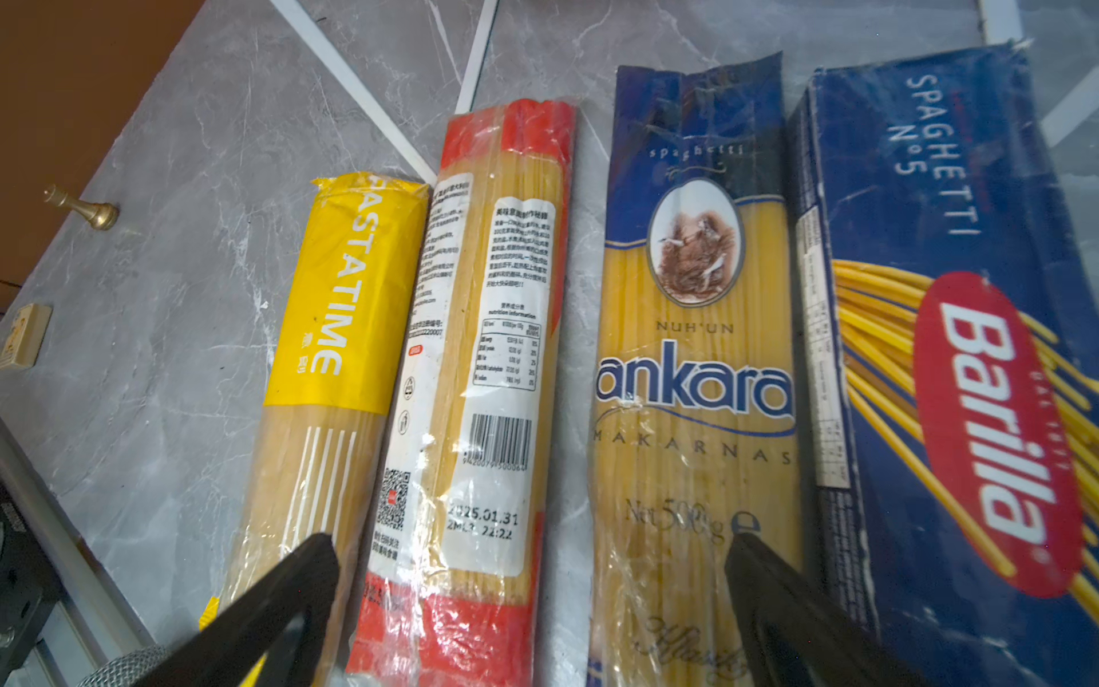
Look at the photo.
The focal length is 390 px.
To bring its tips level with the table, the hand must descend 8.8 cm.
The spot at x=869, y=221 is 3.8 cm above the table.
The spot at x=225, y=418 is 0.0 cm above the table.
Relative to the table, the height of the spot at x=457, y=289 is 3.3 cm.
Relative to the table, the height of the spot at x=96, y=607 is 0.0 cm.
